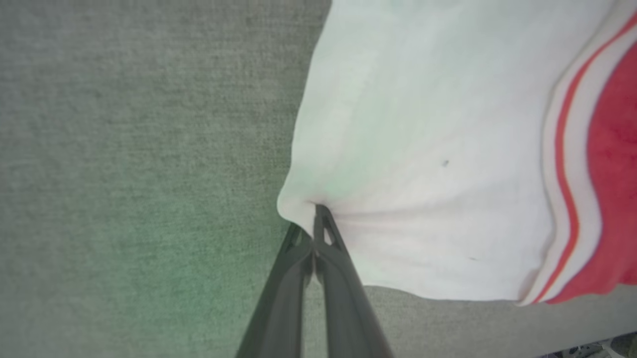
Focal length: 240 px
Question: How far is the spot at (486, 238) located from the spot at (198, 120) in millimetres? Answer in JSON.
Answer: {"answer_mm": 116}

Question: depth check: the spot at (252, 344) vs the spot at (198, 120), which is farther
Answer in JSON.
Answer: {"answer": "spot at (198, 120)"}

Question: The spot at (486, 238) closer than the spot at (235, 32)? Answer in JSON.
Answer: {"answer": false}

Question: Using depth, how far is the spot at (252, 344) from the spot at (189, 242) in millimetres? Answer in JSON.
Answer: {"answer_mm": 50}

Question: Need depth of the spot at (406, 178) from the camera. Give it in millimetres. Answer in JSON.
Answer: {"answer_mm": 86}

